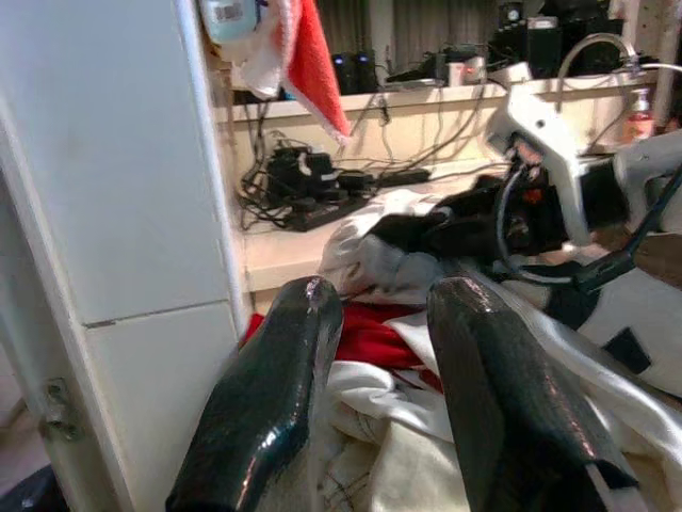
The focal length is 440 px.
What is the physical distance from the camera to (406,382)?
275 mm

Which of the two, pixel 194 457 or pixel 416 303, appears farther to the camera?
pixel 416 303

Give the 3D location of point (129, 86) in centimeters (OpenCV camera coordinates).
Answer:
(-15.3, -12.4, 30.9)

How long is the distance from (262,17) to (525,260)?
0.312 m

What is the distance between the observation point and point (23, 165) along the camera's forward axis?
0.300 m

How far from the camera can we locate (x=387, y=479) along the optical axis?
244 millimetres

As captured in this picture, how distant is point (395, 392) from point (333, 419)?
4.6 centimetres

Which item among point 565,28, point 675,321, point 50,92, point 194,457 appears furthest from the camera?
point 565,28

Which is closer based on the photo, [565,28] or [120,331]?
[120,331]

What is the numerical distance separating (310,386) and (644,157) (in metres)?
0.274

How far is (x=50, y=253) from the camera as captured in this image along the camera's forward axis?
1.036 feet

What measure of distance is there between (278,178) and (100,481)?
0.646 meters

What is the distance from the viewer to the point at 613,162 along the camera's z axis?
265 millimetres

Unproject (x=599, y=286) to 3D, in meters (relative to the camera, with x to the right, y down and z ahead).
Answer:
(0.153, 0.016, 0.253)

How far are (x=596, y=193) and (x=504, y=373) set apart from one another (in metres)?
0.248

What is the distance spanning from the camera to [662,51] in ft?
3.646

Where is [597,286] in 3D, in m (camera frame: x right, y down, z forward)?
(0.151, 0.016, 0.252)

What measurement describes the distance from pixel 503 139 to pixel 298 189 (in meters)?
0.670

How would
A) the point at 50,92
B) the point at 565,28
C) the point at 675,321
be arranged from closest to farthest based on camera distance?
the point at 675,321, the point at 50,92, the point at 565,28

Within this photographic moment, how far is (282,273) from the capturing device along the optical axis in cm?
61.2

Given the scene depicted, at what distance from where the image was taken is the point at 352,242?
363 mm

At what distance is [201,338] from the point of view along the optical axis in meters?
0.362

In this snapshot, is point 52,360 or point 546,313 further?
point 52,360
